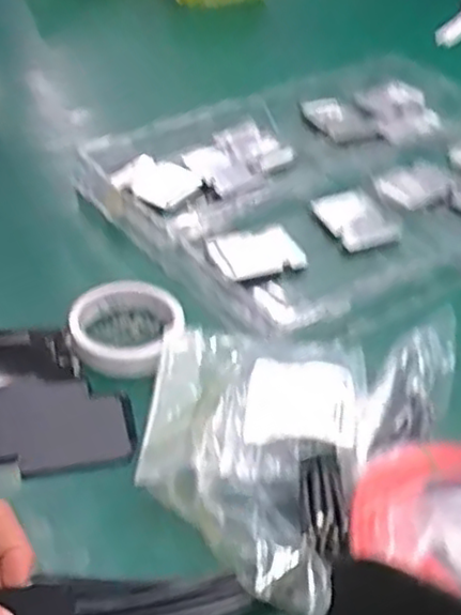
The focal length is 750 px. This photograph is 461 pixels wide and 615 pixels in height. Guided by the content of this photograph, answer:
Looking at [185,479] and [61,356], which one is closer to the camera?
[185,479]

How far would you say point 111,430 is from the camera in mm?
554

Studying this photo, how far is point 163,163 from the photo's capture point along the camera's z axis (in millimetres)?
822

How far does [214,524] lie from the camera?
1.533 feet

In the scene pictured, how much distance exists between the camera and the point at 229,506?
0.469 metres

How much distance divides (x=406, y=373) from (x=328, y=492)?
147mm

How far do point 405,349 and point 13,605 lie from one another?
1.135ft

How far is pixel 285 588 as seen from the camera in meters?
0.426

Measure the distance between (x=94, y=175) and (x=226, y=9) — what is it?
0.629m

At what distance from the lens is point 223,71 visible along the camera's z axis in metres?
1.430

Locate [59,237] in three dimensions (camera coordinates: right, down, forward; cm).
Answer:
(-17.9, -7.1, 78.8)

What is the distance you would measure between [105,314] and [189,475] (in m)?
0.212

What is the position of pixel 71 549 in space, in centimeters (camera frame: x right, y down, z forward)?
(-10.6, 16.0, 48.0)

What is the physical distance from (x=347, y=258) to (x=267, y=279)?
9.7 centimetres

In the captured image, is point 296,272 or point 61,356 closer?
point 61,356

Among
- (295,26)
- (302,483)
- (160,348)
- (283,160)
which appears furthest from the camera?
(295,26)

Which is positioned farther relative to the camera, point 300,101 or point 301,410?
point 300,101

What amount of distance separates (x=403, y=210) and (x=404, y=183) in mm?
53

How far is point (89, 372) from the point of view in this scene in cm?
58.7

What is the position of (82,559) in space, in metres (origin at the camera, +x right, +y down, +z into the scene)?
(-0.097, 0.165, 0.474)

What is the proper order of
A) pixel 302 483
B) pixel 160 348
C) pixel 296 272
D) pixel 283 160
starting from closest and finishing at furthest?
pixel 302 483, pixel 160 348, pixel 296 272, pixel 283 160

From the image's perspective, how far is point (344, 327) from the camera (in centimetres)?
64.1

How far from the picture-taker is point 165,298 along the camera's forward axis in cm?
64.1
